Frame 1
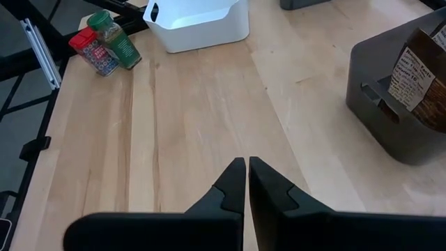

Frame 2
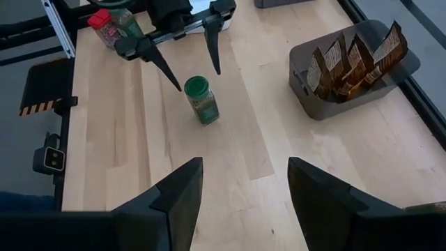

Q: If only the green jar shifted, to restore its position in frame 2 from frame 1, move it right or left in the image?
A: right
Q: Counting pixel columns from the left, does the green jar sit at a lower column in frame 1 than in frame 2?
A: yes
